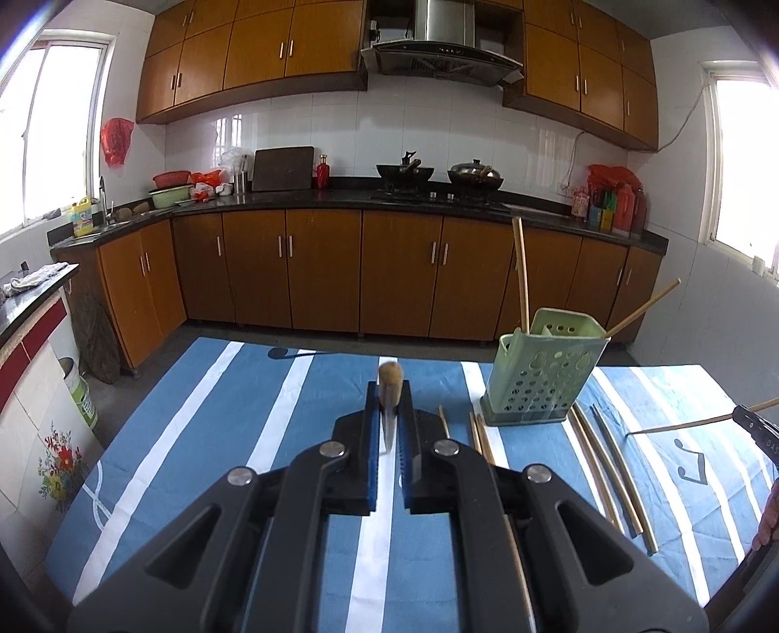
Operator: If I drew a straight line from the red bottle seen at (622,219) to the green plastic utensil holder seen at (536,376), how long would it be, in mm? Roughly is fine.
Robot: 1878 millimeters.
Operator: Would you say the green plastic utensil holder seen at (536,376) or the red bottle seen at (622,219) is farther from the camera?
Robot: The red bottle.
